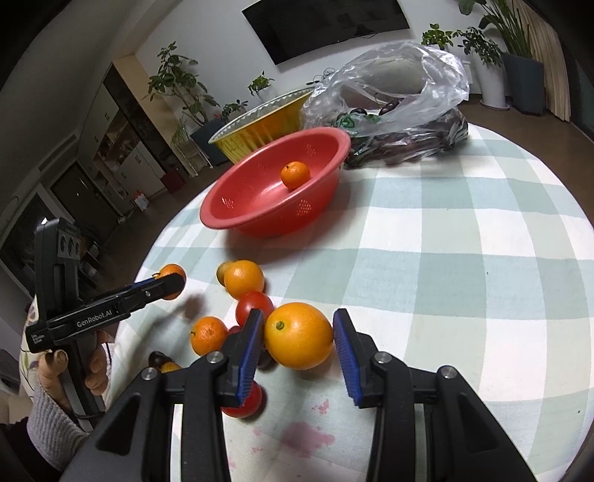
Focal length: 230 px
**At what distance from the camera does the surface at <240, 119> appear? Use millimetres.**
467 millimetres

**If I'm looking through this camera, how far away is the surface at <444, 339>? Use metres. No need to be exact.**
0.11 metres

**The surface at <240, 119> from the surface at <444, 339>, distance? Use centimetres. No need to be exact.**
57 centimetres

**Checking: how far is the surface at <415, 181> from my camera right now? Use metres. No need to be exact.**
0.22 metres

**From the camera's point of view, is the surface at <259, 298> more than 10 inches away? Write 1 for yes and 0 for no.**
0

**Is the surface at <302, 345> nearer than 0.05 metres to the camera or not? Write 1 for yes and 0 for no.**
0

